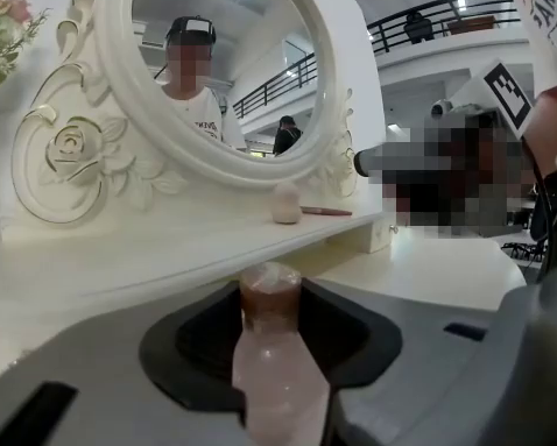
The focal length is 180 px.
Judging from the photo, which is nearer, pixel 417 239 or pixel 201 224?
pixel 201 224

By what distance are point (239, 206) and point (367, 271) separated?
0.811ft

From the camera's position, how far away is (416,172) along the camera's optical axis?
5.05 inches

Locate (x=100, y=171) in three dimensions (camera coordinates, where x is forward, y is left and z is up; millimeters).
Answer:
(132, 193, 49)

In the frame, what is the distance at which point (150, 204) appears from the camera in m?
0.182

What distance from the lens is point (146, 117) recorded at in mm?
144

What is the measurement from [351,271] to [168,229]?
0.297 m

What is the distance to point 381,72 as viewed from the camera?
75.61 inches

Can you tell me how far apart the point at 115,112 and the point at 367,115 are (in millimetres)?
724

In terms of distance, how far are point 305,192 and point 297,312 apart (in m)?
0.294

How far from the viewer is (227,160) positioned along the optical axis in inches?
8.76

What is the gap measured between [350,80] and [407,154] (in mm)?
501

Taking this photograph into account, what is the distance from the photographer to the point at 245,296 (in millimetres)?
92

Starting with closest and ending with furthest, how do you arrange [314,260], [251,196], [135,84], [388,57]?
[135,84], [251,196], [314,260], [388,57]

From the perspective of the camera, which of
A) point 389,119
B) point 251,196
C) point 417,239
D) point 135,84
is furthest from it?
point 389,119

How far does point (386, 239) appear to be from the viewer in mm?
392

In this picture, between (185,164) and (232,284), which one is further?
(185,164)

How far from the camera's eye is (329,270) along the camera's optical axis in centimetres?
31.3

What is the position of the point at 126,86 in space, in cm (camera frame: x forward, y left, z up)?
(11.8, 16.9, 14.6)

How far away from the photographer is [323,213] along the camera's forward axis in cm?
30.5

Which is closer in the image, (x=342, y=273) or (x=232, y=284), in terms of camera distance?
(x=232, y=284)

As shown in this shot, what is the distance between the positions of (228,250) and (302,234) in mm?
86

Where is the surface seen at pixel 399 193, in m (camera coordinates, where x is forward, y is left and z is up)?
(0.164, -0.126, 0.027)
